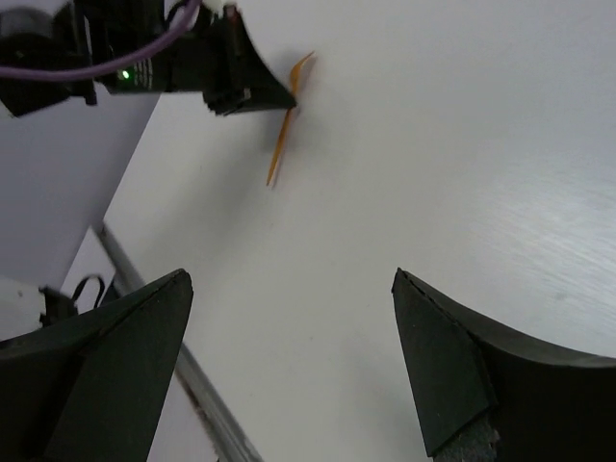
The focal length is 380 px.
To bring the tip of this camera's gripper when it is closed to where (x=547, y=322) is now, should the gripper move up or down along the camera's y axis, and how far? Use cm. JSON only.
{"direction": "down", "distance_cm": 4.4}

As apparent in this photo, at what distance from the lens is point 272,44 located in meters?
0.542

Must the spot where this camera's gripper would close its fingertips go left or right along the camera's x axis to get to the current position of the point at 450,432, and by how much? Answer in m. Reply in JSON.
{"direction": "right", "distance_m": 0.041}

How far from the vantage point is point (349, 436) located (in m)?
0.331

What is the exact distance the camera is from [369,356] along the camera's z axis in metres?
0.338

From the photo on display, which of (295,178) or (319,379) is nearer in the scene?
(319,379)

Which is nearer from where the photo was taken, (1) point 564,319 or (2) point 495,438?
(2) point 495,438

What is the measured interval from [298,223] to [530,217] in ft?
0.758

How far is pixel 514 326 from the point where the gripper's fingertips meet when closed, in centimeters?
20.6

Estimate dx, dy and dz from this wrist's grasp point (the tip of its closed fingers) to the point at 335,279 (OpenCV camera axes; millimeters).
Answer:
(34, 27, 231)

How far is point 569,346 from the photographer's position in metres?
0.250

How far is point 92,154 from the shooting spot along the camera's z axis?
29.49 inches

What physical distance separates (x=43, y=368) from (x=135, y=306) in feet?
0.117

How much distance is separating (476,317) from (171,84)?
361 mm

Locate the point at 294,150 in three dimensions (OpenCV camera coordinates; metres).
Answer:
(-0.017, -0.105, 0.461)

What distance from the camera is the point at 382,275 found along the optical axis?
34.9cm

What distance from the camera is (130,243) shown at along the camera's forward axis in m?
0.673

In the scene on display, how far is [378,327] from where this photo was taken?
1.111 ft

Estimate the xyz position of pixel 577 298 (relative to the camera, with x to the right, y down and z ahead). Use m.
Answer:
(0.183, 0.042, 0.254)

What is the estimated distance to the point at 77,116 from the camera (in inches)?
27.76

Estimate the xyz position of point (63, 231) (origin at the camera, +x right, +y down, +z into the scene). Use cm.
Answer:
(-51.1, -1.1, 77.8)

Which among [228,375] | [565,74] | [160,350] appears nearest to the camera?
[160,350]

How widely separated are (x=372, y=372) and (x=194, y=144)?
17.98 inches

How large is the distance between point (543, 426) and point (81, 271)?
2.859 feet

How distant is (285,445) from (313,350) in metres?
0.097

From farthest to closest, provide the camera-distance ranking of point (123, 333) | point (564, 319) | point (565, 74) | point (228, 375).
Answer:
point (228, 375), point (565, 74), point (564, 319), point (123, 333)

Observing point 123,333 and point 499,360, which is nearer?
point 499,360
